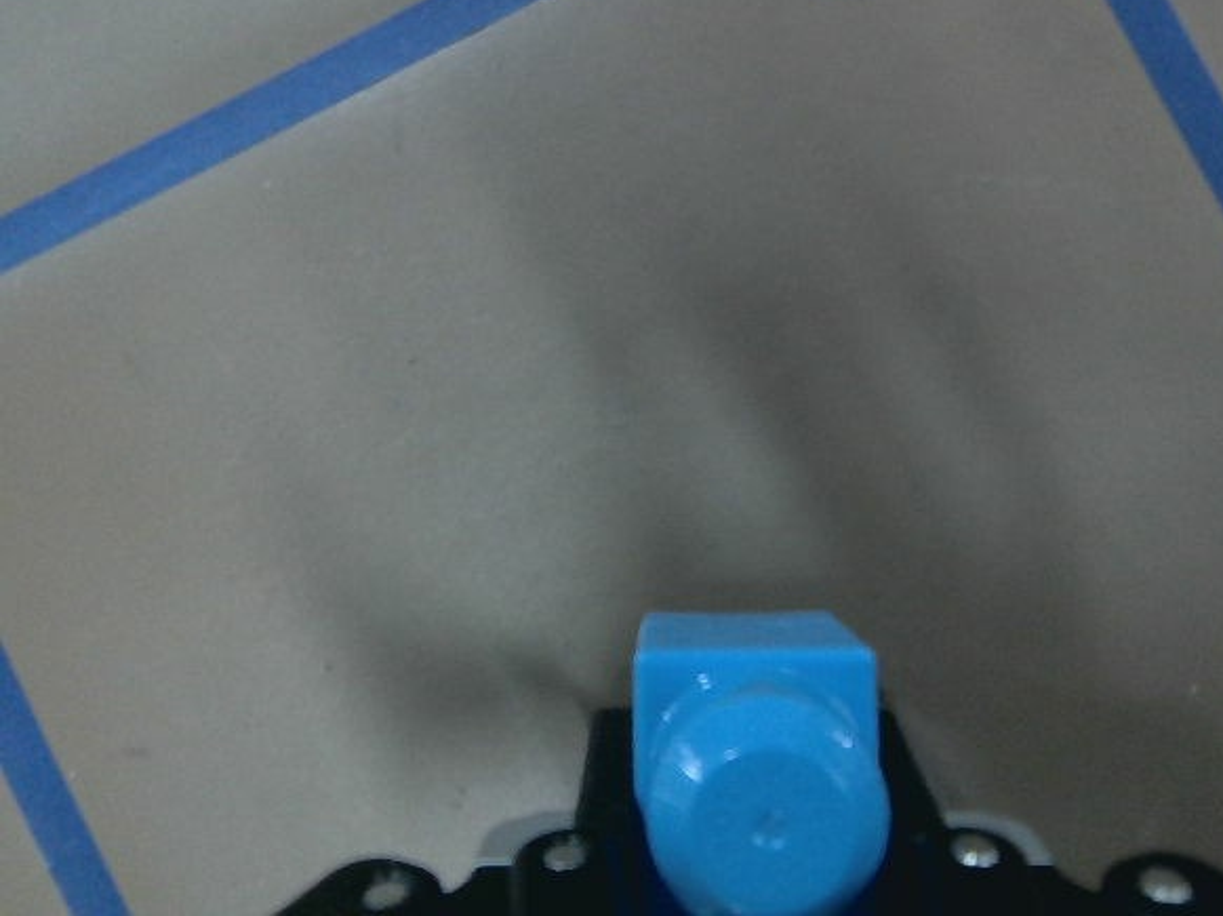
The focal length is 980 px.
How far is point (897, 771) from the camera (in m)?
0.136
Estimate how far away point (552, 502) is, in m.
0.174
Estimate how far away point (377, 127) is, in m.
0.178
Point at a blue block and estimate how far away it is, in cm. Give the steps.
Position in the image: (754, 706)
Edge pixels: (634, 764), (878, 764)
Size in the image = 878 − 634 = 244 px
Physical size ≈ 3.2 cm
Distance from the camera = focal length × physical size ÷ size in the image = 980 × 3.2 ÷ 244 = 12.9 cm
